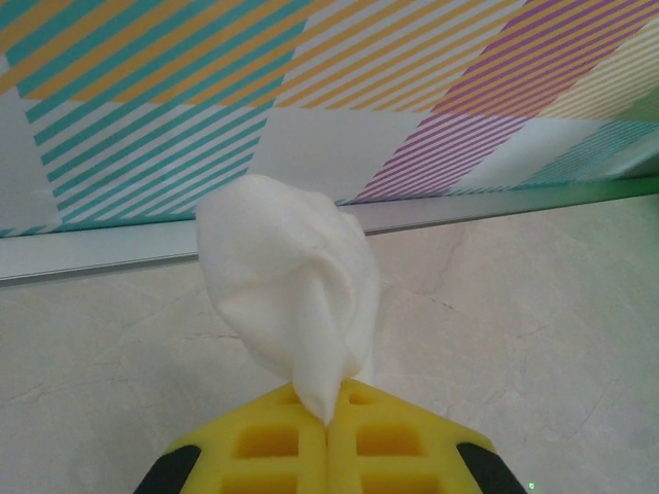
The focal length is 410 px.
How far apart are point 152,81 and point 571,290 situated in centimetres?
32.7

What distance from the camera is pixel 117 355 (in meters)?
0.179

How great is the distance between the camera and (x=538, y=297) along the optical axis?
11.82 inches

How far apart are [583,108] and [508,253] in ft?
0.360

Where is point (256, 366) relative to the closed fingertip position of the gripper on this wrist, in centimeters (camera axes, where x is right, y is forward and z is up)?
(-3.4, 10.8, -2.4)

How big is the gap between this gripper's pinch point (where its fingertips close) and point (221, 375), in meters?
0.114

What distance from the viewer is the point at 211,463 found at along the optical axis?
0.193 ft

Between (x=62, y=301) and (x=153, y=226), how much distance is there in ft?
0.204

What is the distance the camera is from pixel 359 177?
254 mm

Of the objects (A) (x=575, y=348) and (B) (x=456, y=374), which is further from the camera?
(A) (x=575, y=348)

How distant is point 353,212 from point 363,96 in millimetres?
109

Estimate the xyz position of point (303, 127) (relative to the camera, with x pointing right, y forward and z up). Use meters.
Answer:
(-0.010, 0.189, 0.057)

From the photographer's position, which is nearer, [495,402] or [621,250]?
[495,402]

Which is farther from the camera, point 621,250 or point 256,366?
point 621,250

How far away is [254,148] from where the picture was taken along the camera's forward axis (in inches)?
7.59

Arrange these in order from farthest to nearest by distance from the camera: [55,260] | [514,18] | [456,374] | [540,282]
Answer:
[540,282] → [456,374] → [55,260] → [514,18]

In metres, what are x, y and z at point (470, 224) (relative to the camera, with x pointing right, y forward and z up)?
(0.110, 0.303, 0.018)

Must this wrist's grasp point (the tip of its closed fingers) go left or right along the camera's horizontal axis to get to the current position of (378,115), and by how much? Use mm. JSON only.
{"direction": "right", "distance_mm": 26}

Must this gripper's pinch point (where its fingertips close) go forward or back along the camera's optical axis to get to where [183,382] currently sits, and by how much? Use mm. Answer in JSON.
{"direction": "forward", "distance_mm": 92}

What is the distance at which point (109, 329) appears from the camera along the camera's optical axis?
18.2 cm

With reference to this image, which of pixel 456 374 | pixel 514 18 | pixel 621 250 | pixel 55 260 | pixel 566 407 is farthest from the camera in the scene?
pixel 621 250

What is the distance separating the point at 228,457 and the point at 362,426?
0.076ft

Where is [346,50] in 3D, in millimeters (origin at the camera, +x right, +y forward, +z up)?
(9, 153, 75)

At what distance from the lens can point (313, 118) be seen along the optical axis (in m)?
0.185

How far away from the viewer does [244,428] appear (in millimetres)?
70

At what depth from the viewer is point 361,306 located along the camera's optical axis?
0.091 meters

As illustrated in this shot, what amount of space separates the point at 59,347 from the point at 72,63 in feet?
0.382
